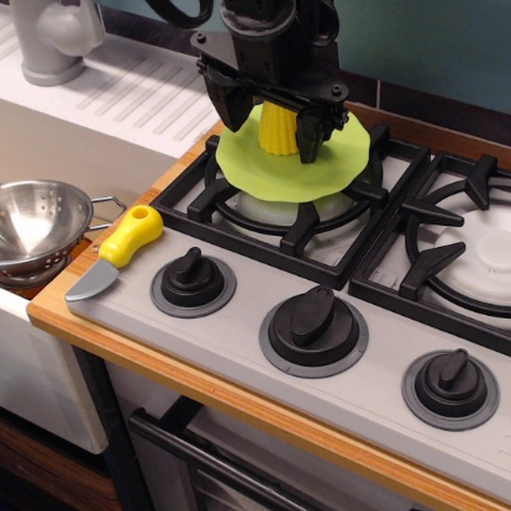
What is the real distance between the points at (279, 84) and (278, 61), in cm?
2.0
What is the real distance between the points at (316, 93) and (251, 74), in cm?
4.1
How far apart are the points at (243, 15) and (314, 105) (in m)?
0.079
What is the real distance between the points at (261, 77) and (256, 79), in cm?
0.6
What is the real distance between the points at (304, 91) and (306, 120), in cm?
1.9
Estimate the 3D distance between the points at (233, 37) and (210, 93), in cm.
7.9
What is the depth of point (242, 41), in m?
0.417
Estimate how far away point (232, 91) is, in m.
0.507
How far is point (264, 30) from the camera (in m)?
0.413
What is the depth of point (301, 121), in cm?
47.4
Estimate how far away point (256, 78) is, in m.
0.459
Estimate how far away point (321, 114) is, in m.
0.474
